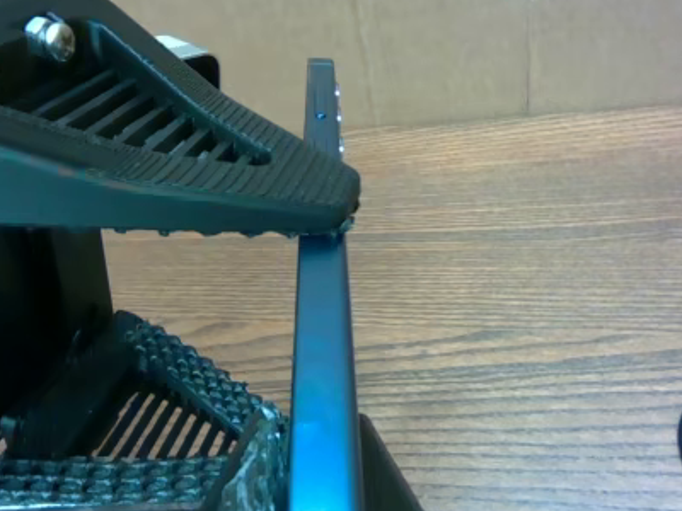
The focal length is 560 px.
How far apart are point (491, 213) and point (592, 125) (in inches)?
5.66

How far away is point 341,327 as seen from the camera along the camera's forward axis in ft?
0.246

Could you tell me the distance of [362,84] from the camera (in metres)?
0.526

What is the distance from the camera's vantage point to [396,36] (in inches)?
19.25

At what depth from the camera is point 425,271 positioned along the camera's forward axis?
0.393 m

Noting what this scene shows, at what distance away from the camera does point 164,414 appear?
14.9 cm

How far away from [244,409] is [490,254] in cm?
28.2

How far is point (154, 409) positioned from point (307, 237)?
0.086 metres

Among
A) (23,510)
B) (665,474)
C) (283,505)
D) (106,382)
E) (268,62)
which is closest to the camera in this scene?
(283,505)

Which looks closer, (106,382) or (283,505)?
(283,505)

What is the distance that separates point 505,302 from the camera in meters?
0.359

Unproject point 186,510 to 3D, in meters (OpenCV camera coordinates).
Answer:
(-0.035, 0.058, 0.126)

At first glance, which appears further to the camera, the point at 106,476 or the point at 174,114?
the point at 106,476

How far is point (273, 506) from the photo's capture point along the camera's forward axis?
0.215 ft

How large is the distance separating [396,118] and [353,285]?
21.6 cm

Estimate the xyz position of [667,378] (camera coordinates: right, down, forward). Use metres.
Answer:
(0.174, 0.066, 0.299)

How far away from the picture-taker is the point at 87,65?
0.326 feet

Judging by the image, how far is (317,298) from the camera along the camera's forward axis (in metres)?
0.079

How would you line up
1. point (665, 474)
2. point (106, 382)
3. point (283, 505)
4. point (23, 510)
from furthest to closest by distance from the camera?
1. point (665, 474)
2. point (106, 382)
3. point (23, 510)
4. point (283, 505)

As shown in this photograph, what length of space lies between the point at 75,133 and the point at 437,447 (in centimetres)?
26.5

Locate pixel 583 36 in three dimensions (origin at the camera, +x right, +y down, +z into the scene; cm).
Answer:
(20.2, -18.3, 45.8)

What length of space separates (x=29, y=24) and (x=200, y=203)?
0.046m

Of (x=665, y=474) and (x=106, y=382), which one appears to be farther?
(x=665, y=474)
